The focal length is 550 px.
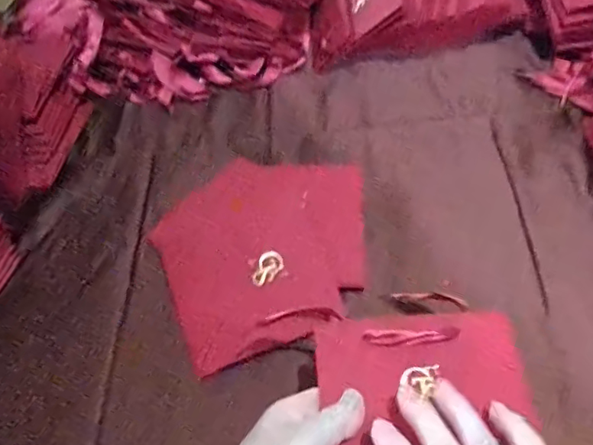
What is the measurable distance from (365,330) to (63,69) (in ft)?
1.678

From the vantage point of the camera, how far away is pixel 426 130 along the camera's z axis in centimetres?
60.1

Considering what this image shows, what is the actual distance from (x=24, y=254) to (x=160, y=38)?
0.303 m

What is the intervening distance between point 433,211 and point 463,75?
211mm

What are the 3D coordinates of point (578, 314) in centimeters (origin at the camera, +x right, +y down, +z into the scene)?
(23.8, 7.8, 45.9)

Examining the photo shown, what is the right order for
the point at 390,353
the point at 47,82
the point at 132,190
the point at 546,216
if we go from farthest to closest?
the point at 47,82
the point at 132,190
the point at 546,216
the point at 390,353

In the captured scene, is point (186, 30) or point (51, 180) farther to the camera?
point (186, 30)

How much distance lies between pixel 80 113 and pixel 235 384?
1.311ft

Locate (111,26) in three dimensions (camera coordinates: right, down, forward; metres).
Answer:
(-0.229, -0.244, 0.691)

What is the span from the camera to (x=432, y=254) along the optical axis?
1.683 ft

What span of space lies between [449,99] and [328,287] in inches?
11.13

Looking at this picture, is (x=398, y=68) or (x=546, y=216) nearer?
(x=546, y=216)

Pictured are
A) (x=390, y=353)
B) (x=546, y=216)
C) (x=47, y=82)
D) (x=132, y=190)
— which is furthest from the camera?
(x=47, y=82)

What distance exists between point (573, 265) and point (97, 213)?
470mm

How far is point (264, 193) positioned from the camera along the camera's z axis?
55.9 centimetres

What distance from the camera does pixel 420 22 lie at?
0.626m

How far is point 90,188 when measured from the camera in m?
0.603

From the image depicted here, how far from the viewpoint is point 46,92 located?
26.18 inches

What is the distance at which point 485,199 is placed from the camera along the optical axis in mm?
543

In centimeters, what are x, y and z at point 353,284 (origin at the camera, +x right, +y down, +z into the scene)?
(5.2, 5.6, 49.7)

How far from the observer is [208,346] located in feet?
1.533

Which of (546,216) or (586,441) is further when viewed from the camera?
(546,216)

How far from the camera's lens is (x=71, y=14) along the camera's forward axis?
30.56 inches
